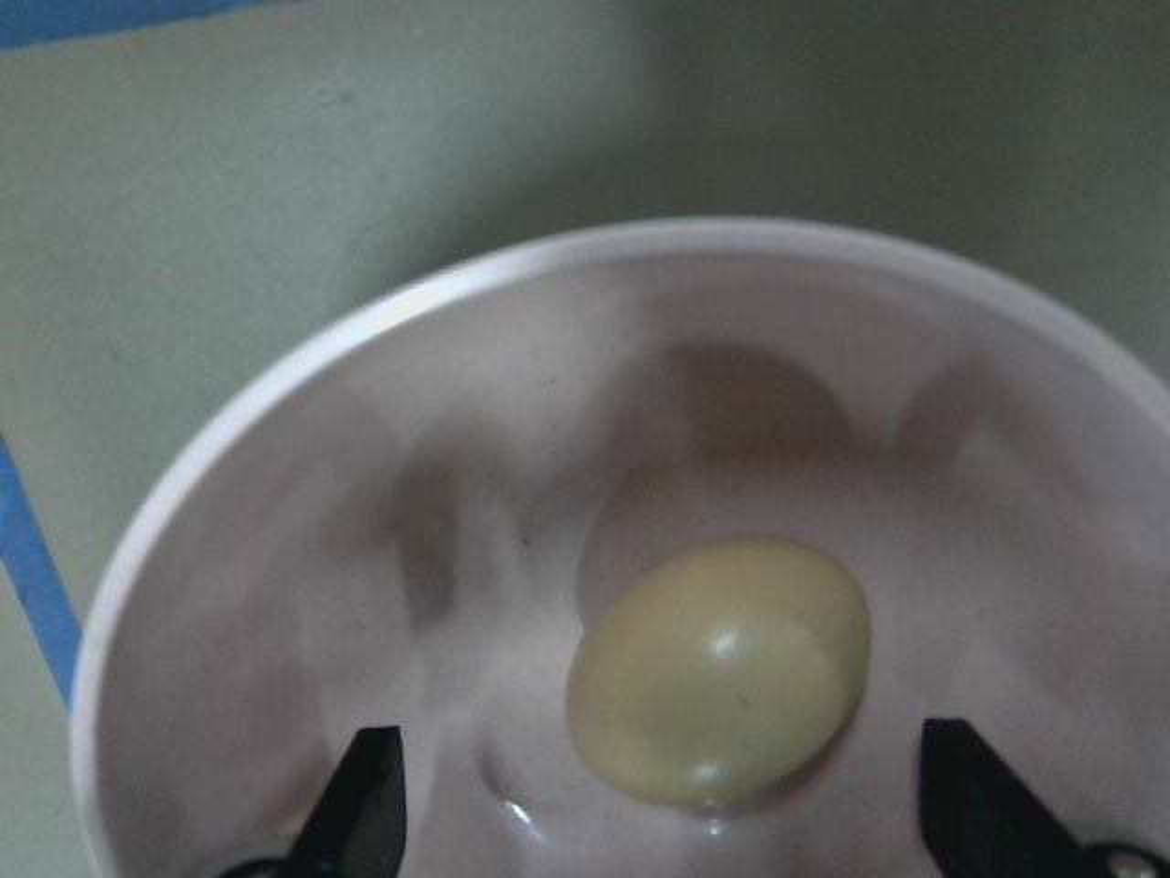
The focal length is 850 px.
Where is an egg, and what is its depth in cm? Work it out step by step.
Position in the image: (724, 666)
Endpoints: (609, 782), (833, 558)
Size in pixels = √((833 − 609)² + (782 − 558)²) = 317 px
Real size ≈ 5.6 cm
Distance = focal length × real size / size in pixels = 850 × 5.6 / 317 = 15.0 cm
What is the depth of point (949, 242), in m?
0.15
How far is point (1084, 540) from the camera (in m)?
0.12
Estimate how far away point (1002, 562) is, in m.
0.14
